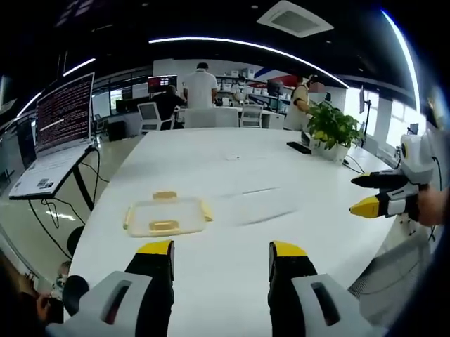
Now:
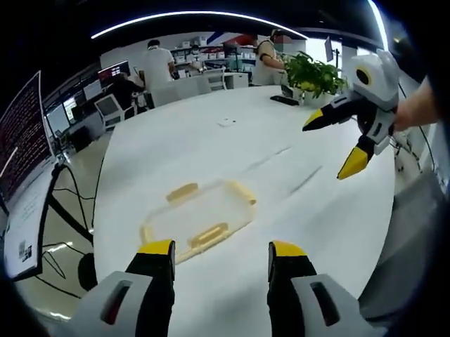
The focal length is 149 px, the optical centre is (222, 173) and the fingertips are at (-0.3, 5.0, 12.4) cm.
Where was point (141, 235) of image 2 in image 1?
[126, 215]
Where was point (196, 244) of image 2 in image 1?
[153, 228]
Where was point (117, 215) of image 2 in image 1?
[118, 197]
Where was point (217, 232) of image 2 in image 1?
[169, 225]
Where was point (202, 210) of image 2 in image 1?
[171, 212]
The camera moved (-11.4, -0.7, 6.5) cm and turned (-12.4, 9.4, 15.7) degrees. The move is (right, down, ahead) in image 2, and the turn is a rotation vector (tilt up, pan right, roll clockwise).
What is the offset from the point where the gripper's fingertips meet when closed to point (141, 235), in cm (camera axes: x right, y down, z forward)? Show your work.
Same point in image 1: (126, 215)
Lens distortion: too large to triangulate
Estimated depth ≈ 21.6 cm
Right of the camera ≈ -14.2 cm
Down from the camera ≈ 10.7 cm
From the fingertips = (right, down, depth) - fingertips = (-14.2, 10.7, 21.6) - (-0.3, 5.0, 12.4) = (-13.9, 5.7, 9.2) cm
Between the fingers? no
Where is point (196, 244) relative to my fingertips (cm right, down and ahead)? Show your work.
Same point in image 1: (153, 228)
Lens distortion: too large to triangulate
Estimated depth ≈ 18.7 cm
Right of the camera ≈ -3.6 cm
Down from the camera ≈ 9.7 cm
From the fingertips = (right, down, depth) - fingertips = (-3.6, 9.7, 18.7) - (-0.3, 5.0, 12.4) = (-3.3, 4.7, 6.3) cm
Between the fingers? no
